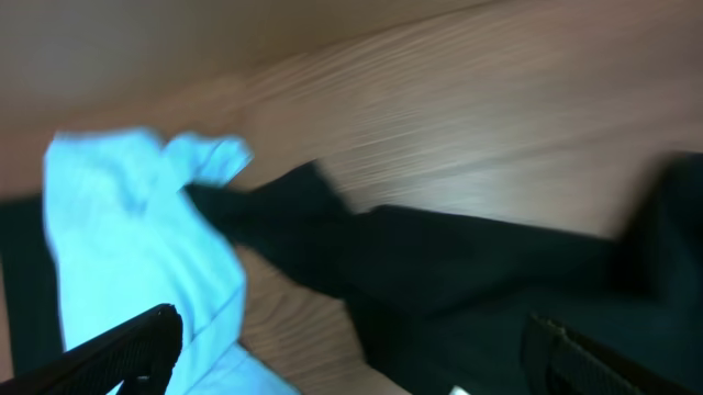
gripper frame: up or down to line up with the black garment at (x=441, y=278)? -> down
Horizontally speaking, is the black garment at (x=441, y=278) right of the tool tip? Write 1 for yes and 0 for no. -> 1
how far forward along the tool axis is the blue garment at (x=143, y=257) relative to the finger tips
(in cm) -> 23.2
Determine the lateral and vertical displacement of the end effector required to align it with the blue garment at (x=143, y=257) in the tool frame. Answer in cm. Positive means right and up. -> -21.7, -14.4
